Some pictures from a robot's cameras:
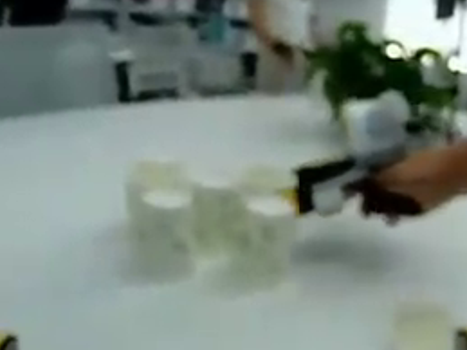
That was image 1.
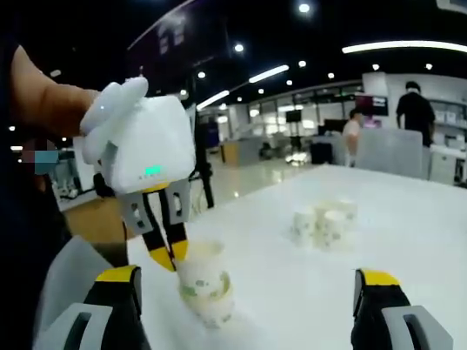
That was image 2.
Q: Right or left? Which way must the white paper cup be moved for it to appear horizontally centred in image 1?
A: right
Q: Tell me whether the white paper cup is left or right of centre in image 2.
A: right
